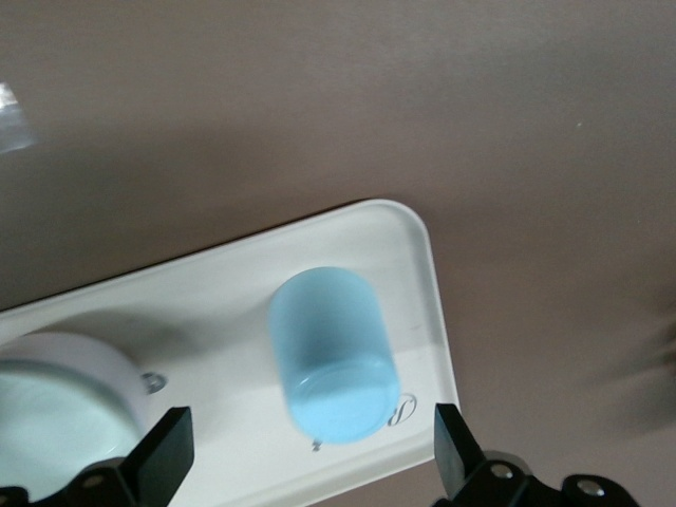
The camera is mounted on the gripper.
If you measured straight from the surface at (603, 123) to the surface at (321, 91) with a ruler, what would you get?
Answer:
around 0.186 meters
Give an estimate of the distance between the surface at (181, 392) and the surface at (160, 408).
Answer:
around 0.019 meters
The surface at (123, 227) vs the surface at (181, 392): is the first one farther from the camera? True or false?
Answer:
false
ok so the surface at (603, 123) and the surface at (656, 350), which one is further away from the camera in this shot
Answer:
the surface at (656, 350)
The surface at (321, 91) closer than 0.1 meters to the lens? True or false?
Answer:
false
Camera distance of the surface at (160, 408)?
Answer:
around 0.279 meters
